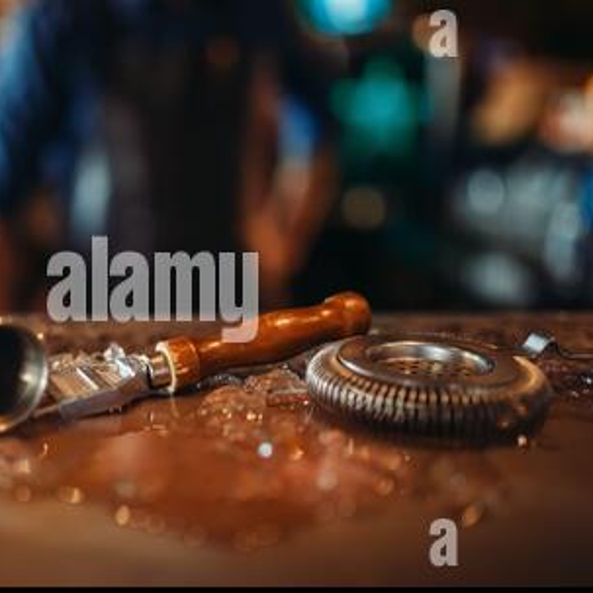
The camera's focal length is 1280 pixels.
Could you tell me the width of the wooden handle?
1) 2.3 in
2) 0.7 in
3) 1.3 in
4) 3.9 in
2) 0.7 in
